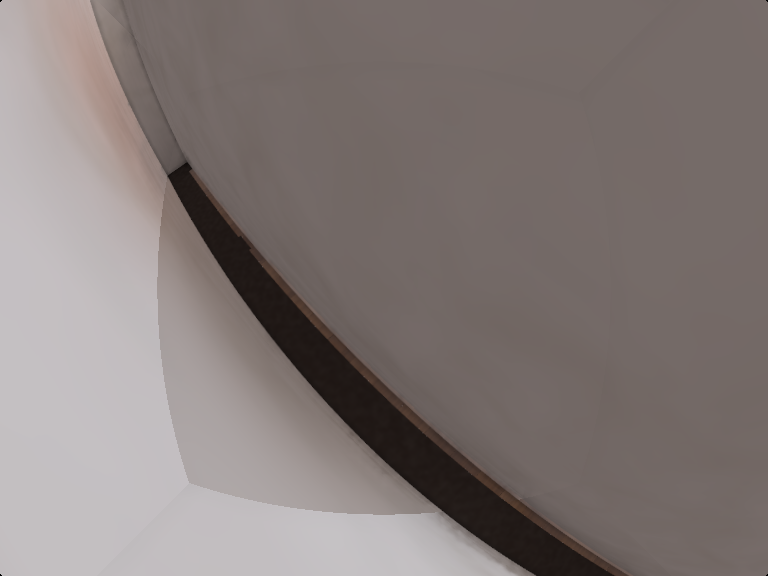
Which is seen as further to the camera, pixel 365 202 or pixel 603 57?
pixel 365 202

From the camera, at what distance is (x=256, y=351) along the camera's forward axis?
62.9 centimetres

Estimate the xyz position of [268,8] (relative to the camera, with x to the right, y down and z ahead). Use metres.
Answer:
(-0.165, -0.400, 0.249)

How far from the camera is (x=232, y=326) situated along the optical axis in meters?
0.563

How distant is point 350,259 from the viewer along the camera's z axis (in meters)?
0.651

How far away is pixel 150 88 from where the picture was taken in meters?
1.743

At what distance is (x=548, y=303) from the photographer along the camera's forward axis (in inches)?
11.11

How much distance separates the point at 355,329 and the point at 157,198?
2.777 ft

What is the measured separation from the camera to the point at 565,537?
0.981m

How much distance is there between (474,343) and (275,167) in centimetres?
59.4

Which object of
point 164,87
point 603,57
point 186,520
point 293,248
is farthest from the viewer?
point 164,87

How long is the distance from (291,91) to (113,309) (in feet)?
1.330

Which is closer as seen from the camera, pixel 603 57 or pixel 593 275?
pixel 603 57

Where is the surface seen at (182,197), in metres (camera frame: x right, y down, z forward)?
(-2.051, -0.921, 2.339)

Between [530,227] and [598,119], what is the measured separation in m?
0.124

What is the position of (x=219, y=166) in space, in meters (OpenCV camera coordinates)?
(-0.823, -0.608, 1.194)

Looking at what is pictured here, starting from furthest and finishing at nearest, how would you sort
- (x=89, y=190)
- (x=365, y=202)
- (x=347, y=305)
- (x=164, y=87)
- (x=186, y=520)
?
(x=164, y=87) → (x=347, y=305) → (x=365, y=202) → (x=89, y=190) → (x=186, y=520)

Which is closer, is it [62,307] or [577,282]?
[62,307]

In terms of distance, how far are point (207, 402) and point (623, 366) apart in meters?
0.402

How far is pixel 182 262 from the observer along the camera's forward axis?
0.477 m

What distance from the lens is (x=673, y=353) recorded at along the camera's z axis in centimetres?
17.1

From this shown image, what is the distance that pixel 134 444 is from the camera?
0.235 feet

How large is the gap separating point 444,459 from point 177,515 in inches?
60.21
